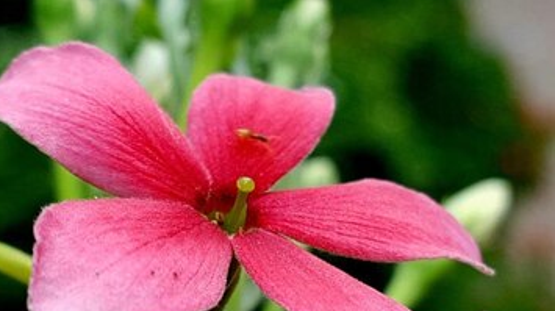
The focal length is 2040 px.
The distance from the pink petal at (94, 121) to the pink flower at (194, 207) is 0.9cm.
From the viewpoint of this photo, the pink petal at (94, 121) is 13.4cm away.
